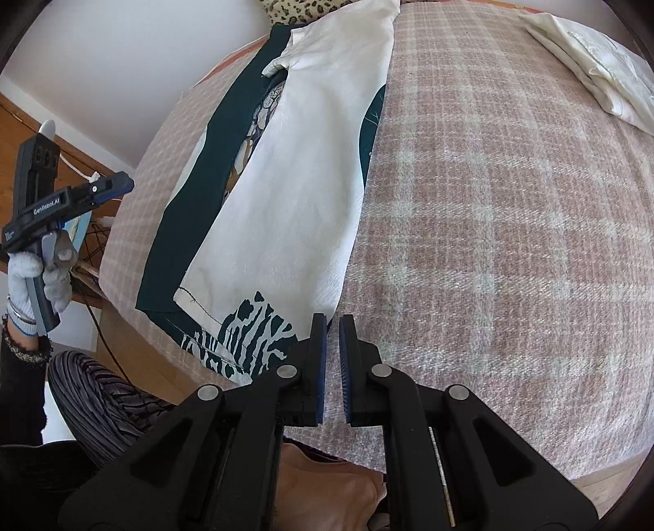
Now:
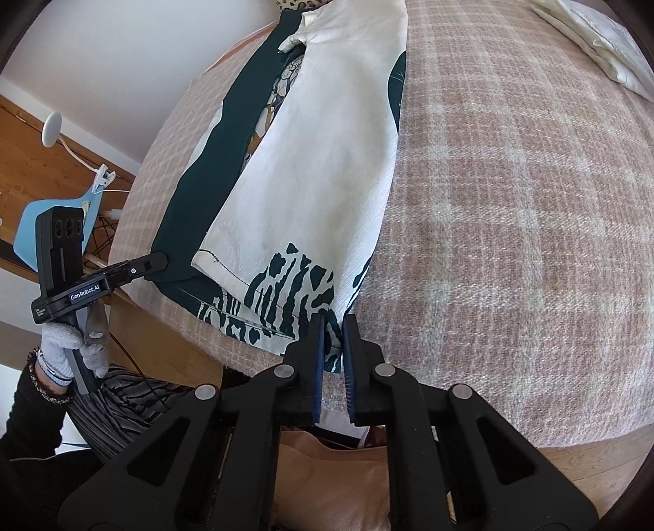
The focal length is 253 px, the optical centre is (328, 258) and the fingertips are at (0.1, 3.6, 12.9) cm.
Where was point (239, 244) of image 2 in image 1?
[213, 285]
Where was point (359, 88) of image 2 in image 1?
[333, 129]
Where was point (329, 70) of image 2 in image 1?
[306, 104]
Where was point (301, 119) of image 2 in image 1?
[276, 160]
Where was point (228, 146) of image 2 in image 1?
[209, 178]
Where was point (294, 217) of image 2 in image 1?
[263, 265]
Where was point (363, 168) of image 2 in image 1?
[329, 221]
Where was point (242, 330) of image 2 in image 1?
[219, 364]
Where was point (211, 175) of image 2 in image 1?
[192, 208]
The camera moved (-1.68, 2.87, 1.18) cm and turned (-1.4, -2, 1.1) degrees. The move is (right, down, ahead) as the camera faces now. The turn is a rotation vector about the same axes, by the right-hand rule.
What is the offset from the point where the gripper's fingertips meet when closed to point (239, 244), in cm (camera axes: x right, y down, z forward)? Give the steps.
Match in image 1: (213, 285)
Lens distortion: too large to triangulate
Depth by eye ≈ 17.2 cm
Right of the camera ≈ -6.3 cm
Down from the camera ≈ -1.0 cm
Offset = (right, down, depth) - fingertips = (-6.3, -1.0, 17.2) - (0.1, 3.6, 12.9) = (-6.4, -4.6, 4.3) cm
If I closed now, would that point be between the fingertips? no
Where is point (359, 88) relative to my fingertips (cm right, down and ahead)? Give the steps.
Match in image 1: (333, 129)
Lens distortion: too large to triangulate
Depth by eye ≈ 16.6 cm
Right of the camera ≈ 2.4 cm
Down from the camera ≈ -13.4 cm
Offset = (right, down, depth) - fingertips = (2.4, -13.4, 16.6) - (0.1, 3.6, 12.9) = (2.3, -17.0, 3.7) cm
If I closed now, would that point be between the fingertips? no
